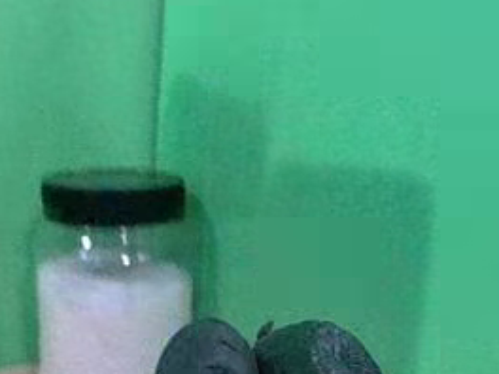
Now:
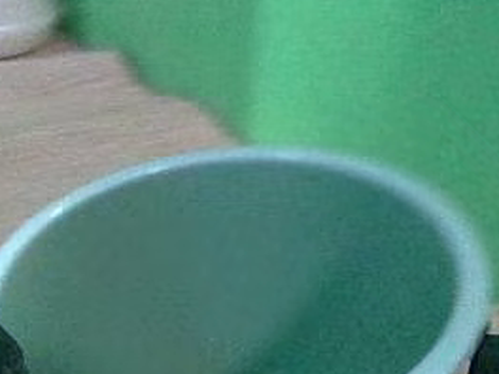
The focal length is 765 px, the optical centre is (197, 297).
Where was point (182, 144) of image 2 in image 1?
out of view
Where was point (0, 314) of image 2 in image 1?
out of view
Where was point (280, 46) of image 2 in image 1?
out of view
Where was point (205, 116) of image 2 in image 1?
out of view
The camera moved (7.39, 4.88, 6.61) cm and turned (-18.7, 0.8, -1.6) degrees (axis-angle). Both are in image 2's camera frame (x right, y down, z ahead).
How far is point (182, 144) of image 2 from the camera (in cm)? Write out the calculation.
Match in image 1: out of view, so can't triangulate
Depth ≈ 36.1 cm
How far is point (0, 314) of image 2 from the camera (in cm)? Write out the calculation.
Match in image 1: out of view, so can't triangulate
Depth ≈ 12.9 cm
